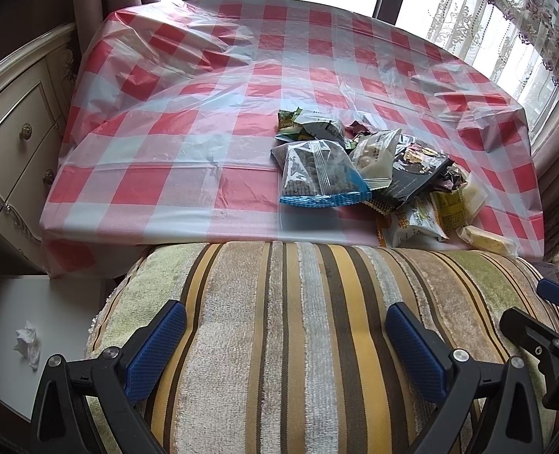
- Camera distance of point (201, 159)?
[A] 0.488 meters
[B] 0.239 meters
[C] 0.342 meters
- B
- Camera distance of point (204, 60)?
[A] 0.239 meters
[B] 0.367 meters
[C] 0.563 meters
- B
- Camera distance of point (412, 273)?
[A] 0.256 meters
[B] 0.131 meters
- B
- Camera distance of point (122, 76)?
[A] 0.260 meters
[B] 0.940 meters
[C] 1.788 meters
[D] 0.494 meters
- A
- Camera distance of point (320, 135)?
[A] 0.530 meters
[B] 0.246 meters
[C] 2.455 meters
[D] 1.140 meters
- B
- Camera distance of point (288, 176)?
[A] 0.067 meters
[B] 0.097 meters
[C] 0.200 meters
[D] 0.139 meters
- C
